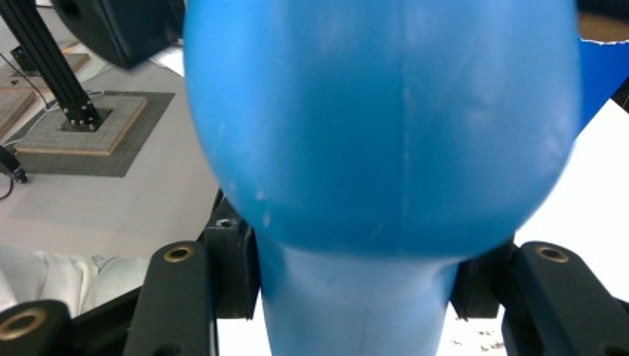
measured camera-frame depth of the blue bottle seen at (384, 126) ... 1.7 in
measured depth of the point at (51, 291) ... 14.5 in
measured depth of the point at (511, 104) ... 1.8 in
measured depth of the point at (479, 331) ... 10.3 in
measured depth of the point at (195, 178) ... 49.7 in
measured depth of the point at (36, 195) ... 47.0 in
